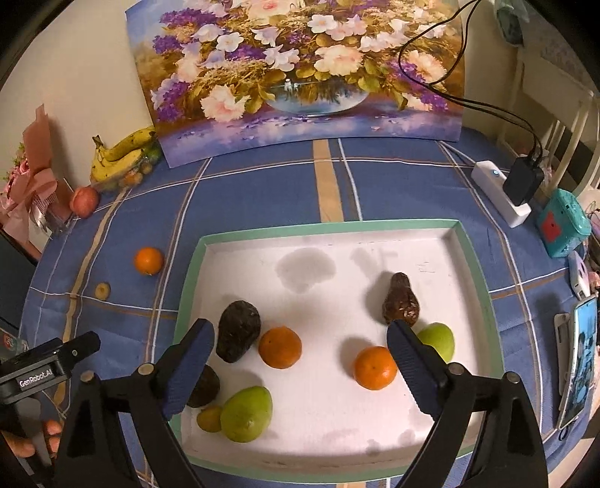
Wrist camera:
Say which is nearer to the lens: the spot at pixel [399, 130] or the spot at pixel [228, 445]. The spot at pixel [228, 445]
Please verify whether the lens is less than 12 centimetres from the spot at pixel [147, 394]. Answer yes or no. Yes
In this photo, does the white tray at [481, 286] lie less than 10 centimetres from the point the shot was taken from? Answer yes or no. No
For the log: distance between the white tray at [481, 286] and the spot at pixel [345, 323]? 14.3 centimetres
Is the camera more than 40 centimetres away from the spot at pixel [345, 323]? Answer yes or no. No
Tell me how far into the scene the spot at pixel [350, 311] sits, measured from the camera. 20.5 centimetres
If I'm looking through this camera, how far away is the spot at pixel [307, 363]? 18.5 centimetres
From the camera, how far is the spot at pixel [289, 420]? 15.9 centimetres
